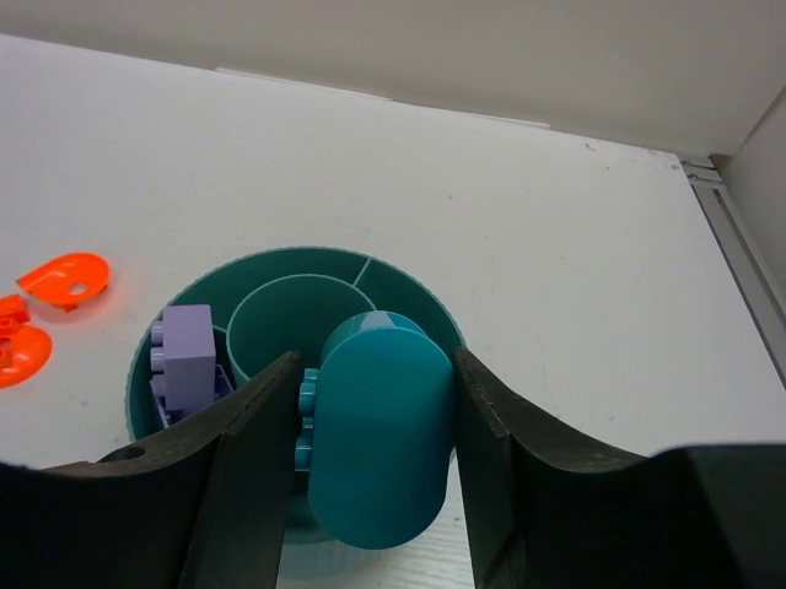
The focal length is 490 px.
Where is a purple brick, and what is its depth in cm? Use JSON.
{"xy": [184, 356], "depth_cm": 18.9}
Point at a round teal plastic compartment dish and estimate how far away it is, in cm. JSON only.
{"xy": [222, 288], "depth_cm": 24.9}
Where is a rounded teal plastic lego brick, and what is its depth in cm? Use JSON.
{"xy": [383, 411], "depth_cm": 13.1}
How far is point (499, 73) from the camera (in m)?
0.584
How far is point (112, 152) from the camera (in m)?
0.451
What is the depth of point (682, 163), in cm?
59.9
